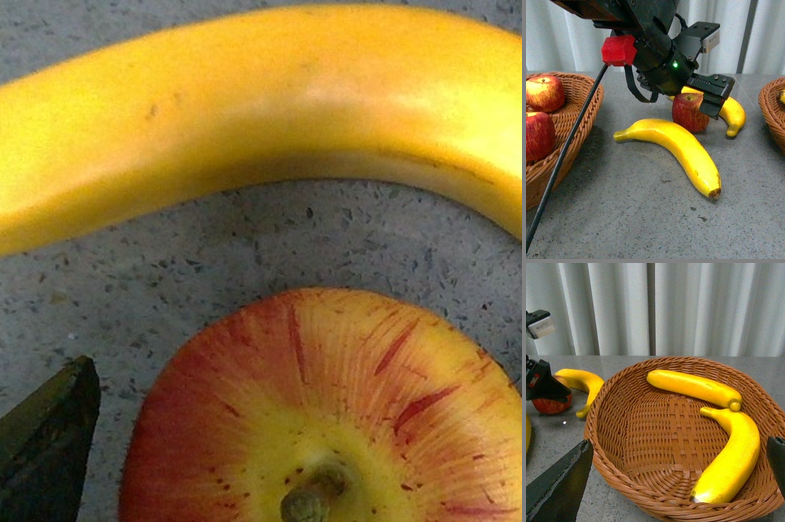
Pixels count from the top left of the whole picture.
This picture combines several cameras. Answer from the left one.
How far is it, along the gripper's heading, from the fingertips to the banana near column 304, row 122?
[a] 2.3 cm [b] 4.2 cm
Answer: [b]
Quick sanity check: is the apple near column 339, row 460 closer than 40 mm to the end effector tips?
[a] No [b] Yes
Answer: [b]
